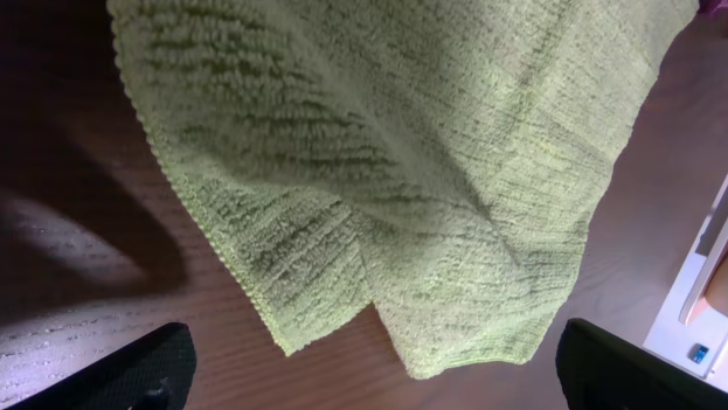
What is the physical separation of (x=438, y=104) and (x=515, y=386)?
0.28 m

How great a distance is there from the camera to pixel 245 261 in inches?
4.25

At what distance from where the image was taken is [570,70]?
0.19 metres

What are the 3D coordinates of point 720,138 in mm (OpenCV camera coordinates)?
(445, -83, 463)

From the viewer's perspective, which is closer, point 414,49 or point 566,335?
point 566,335

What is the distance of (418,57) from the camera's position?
0.416 feet

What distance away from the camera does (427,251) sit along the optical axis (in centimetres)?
11.0

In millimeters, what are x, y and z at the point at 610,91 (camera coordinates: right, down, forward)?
(148, -68, 224)

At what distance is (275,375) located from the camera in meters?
0.14

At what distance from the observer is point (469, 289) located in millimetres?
136

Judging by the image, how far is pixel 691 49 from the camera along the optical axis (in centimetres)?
28.3

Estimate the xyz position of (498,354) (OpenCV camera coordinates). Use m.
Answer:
(0.088, 0.099, 0.248)

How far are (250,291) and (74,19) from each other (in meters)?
0.07

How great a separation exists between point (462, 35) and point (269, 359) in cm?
13.5

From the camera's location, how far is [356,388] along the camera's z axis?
17.6 centimetres

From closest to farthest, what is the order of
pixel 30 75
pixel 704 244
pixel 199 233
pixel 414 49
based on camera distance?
pixel 30 75 → pixel 199 233 → pixel 414 49 → pixel 704 244

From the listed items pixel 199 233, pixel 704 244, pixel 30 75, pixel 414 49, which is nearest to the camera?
pixel 30 75

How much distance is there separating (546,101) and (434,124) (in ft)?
0.25

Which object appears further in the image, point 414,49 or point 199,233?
point 414,49

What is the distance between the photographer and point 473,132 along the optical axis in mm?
160

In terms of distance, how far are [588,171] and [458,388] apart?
16.5cm

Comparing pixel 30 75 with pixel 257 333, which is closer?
pixel 30 75

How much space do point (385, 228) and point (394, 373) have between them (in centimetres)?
11.5
